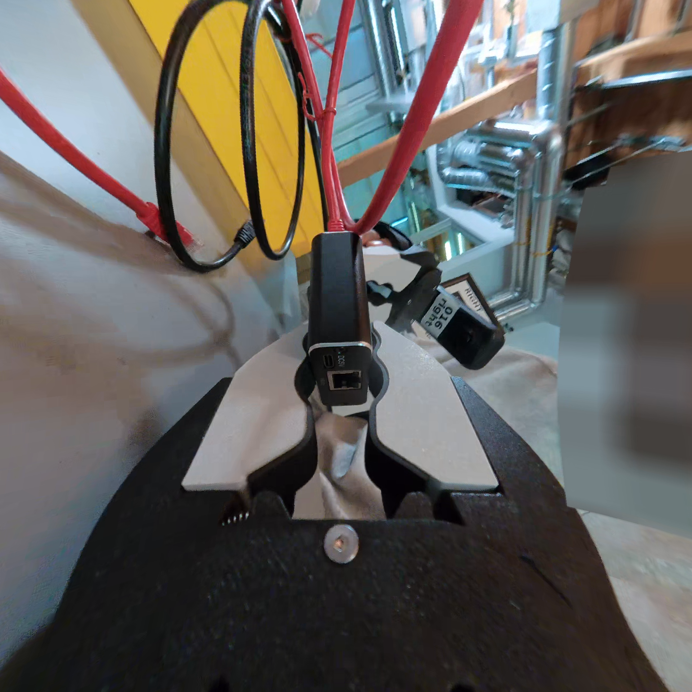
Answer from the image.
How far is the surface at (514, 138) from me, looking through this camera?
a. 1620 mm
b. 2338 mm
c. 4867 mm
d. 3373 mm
b.
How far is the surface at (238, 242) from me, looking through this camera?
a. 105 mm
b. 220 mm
b.
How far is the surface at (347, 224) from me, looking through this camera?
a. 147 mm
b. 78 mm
a.
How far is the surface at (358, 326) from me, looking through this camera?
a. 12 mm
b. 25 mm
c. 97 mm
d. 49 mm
c.
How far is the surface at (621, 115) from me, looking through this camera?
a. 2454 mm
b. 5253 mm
a.
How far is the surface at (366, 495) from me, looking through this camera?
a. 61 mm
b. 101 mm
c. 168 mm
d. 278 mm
d.
